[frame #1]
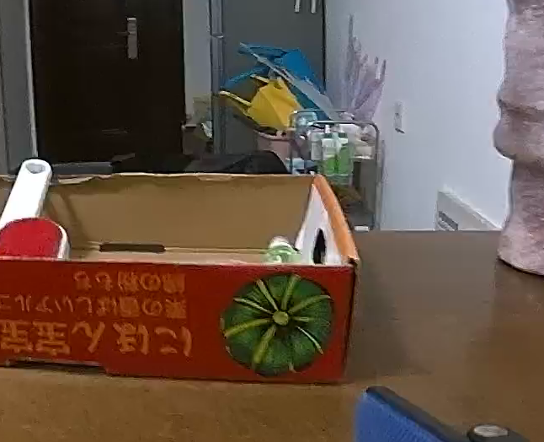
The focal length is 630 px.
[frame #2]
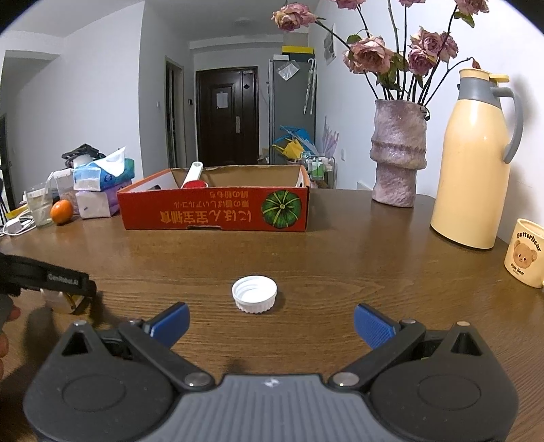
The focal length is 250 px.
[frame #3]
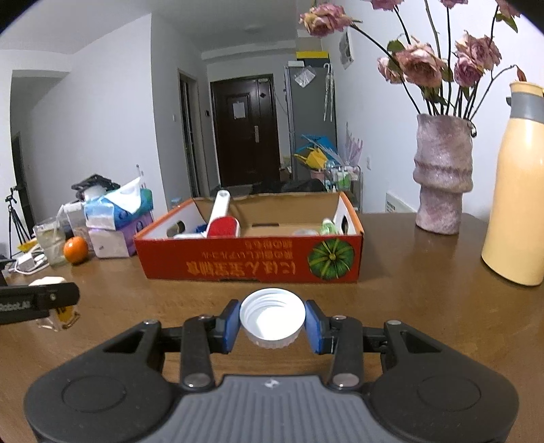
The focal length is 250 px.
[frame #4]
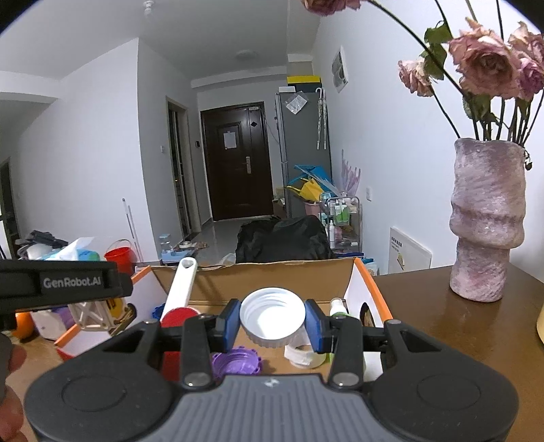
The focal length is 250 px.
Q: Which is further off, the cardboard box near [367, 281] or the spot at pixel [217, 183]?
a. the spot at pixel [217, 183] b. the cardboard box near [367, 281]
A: a
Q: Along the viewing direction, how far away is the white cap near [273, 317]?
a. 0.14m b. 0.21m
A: a
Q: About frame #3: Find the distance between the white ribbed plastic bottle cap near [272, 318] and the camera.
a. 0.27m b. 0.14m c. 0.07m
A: b
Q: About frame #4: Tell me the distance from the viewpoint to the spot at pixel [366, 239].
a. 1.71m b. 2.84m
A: a
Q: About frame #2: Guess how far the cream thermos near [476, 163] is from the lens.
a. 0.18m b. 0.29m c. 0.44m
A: b
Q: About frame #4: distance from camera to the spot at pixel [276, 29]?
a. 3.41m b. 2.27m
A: b
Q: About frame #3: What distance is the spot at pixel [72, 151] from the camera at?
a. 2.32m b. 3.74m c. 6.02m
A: a
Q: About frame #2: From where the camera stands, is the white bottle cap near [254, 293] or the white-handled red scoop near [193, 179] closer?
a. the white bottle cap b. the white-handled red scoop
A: a
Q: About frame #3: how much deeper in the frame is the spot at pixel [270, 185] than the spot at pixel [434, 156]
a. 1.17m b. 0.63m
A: a
